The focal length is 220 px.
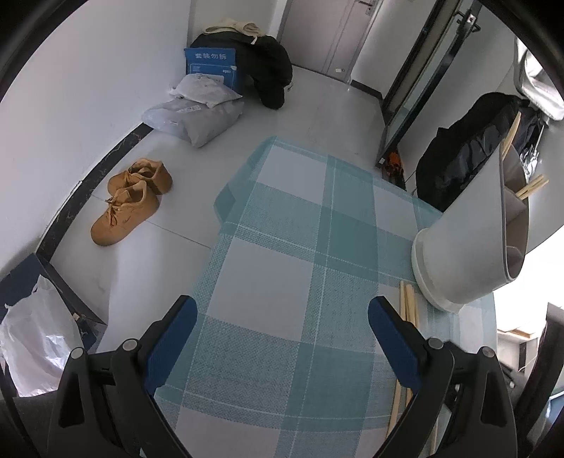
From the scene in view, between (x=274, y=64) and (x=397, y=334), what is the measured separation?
4.003ft

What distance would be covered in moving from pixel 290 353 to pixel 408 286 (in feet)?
0.46

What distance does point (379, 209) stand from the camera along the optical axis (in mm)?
251

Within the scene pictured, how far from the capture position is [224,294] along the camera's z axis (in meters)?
0.16

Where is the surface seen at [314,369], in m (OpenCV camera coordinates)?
(0.025, 0.099, 0.145)

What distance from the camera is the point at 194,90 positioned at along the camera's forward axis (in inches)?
30.42

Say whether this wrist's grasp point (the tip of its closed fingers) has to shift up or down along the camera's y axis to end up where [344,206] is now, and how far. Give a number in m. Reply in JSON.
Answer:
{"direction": "up", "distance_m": 0.072}

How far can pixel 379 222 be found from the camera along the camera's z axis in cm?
23.9

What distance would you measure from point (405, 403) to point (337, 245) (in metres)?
0.18

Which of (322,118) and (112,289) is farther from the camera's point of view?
(322,118)

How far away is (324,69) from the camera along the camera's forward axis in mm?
1743

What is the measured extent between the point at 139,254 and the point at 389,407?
0.68 meters

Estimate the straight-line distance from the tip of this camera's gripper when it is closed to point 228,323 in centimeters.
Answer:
5.0

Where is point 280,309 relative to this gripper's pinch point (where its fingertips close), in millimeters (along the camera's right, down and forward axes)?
(-1, 19, 33)

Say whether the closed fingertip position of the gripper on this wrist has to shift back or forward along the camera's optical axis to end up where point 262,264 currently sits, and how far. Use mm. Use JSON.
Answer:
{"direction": "forward", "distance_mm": 48}

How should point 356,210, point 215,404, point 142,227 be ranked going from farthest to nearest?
point 142,227
point 356,210
point 215,404

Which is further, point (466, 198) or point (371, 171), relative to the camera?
point (371, 171)

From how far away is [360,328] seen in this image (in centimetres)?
17.0

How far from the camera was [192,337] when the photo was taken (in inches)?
5.34

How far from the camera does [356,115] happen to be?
1.36 m

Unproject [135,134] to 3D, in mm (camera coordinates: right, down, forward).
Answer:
(-647, -468, 719)

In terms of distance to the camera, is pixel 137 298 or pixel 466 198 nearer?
pixel 466 198

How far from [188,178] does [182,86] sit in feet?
1.75

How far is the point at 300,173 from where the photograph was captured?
0.24 metres

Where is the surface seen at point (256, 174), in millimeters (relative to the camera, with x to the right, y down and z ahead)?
(-27, -71, 225)

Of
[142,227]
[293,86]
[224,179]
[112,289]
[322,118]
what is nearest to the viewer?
[112,289]

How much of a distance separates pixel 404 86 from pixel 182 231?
198.5cm
